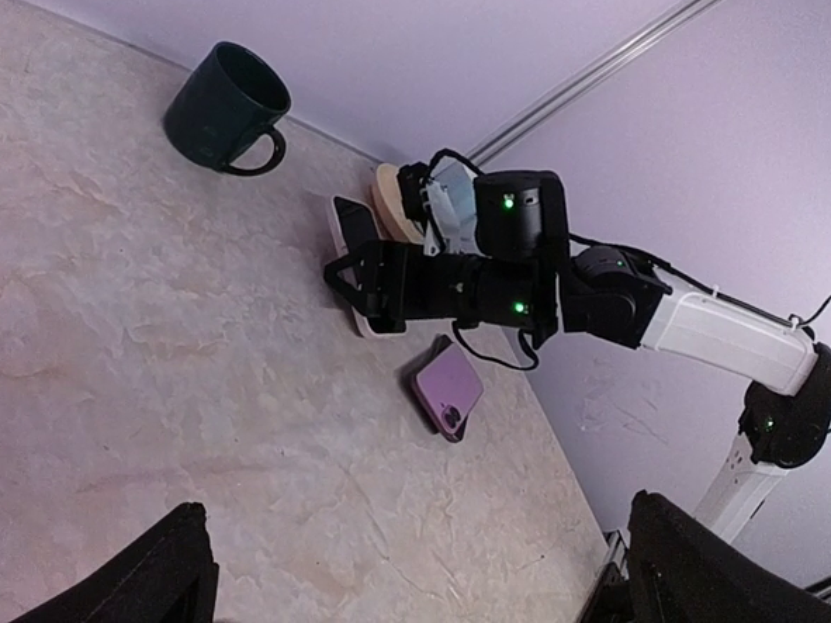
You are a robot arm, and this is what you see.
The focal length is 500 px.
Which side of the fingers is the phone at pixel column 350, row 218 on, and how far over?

6.3 centimeters left

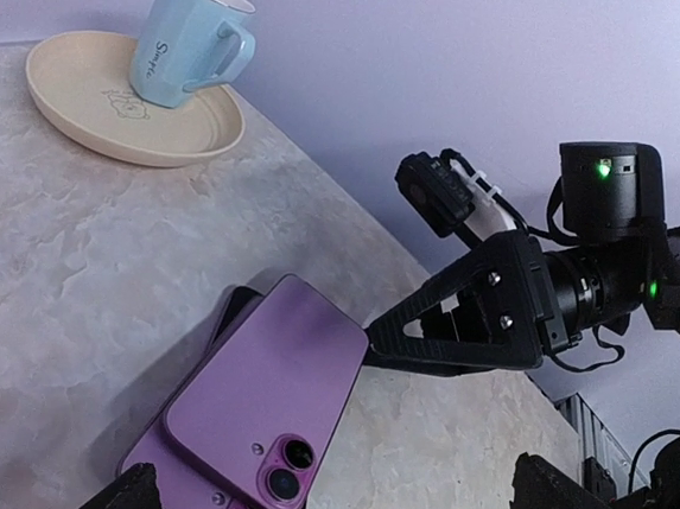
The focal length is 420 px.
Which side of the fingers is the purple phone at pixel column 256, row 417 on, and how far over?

3.4 centimeters left

